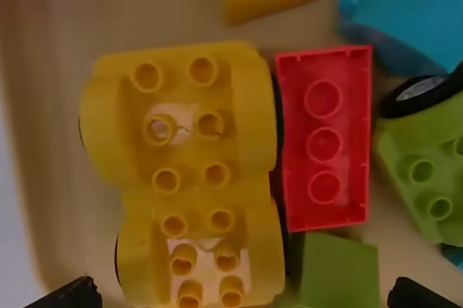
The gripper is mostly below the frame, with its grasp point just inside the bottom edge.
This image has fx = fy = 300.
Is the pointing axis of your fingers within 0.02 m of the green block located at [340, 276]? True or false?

False.

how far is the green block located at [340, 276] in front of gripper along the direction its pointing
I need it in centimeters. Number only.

1.7

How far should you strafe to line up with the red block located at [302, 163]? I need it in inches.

right 0.9

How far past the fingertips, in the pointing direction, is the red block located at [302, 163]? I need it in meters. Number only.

0.033

